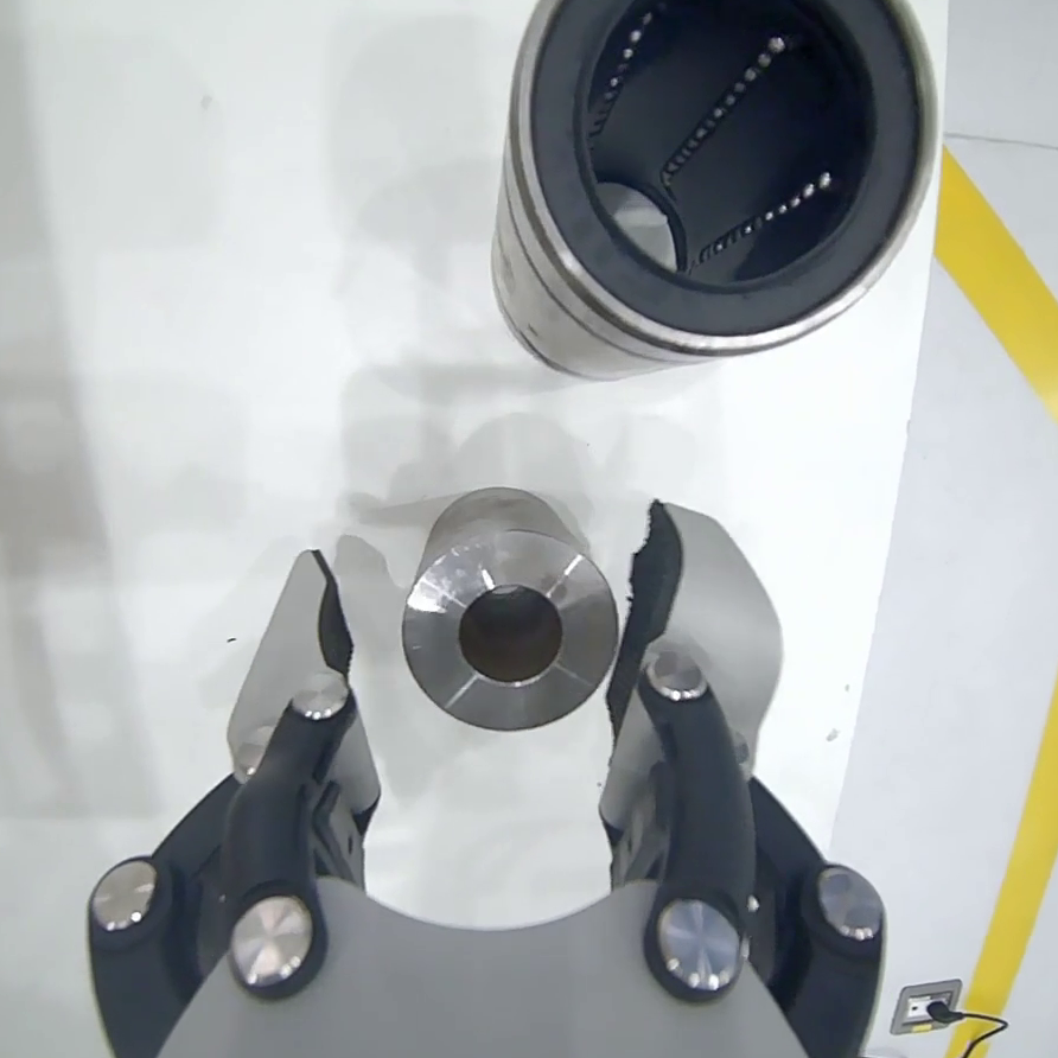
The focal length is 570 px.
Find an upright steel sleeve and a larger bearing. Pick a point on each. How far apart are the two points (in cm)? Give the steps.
Upright steel sleeve: pixel (510, 639), depth: about 9.8 cm
Larger bearing: pixel (713, 161), depth: about 9.3 cm
Gap across the image: about 8.9 cm
Depth gap = 9.8 - 9.3 = 0.5 cm
Straight-line distance = sqrt(gap across the image^2 + depth gap^2) = sqrt(8.9^2 + 0.5^2) = 8.9 cm
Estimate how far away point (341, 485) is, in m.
0.14
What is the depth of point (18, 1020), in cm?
18.0
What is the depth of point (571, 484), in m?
0.14
